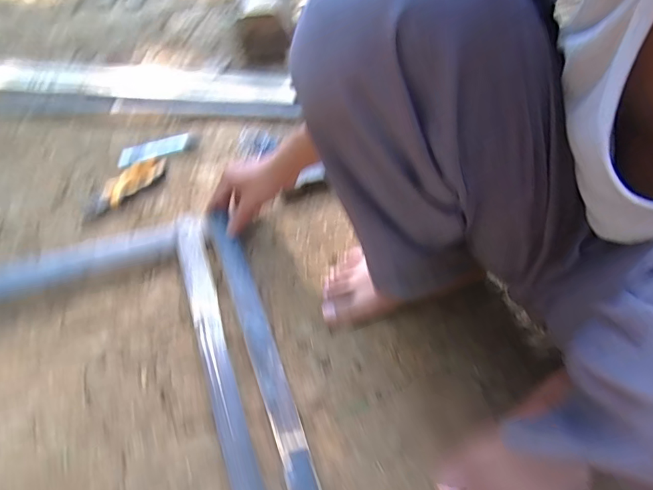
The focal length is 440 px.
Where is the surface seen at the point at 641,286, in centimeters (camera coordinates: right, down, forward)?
(14.7, 1.9, 20.6)

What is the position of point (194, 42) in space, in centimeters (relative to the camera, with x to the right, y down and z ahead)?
(-34.0, -52.2, 114.4)

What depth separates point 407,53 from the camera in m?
0.22

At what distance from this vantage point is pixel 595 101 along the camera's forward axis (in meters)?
0.25

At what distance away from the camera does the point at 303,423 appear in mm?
504

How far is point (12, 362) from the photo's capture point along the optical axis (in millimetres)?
562

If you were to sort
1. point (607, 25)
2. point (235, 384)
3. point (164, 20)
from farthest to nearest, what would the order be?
point (164, 20)
point (235, 384)
point (607, 25)

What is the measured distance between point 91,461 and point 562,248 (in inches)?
20.84

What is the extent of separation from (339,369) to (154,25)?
3.612 ft

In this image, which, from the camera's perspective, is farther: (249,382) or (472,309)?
(472,309)

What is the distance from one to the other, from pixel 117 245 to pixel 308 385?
359 millimetres

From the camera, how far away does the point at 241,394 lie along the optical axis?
0.53m

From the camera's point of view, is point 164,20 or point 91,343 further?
point 164,20

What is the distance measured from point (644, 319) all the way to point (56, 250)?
69.9 centimetres

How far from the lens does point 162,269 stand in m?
0.64

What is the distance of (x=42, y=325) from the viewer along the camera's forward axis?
0.60 m

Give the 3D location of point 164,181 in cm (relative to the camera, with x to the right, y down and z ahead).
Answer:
(-27.8, -10.9, 76.2)

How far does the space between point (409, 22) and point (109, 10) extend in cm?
133.7

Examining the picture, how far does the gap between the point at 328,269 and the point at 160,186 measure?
33.9cm

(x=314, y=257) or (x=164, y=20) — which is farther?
(x=164, y=20)

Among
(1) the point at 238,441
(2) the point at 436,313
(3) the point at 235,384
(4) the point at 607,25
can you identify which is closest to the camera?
(4) the point at 607,25

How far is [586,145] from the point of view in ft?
0.89

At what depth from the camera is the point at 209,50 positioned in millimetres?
1114
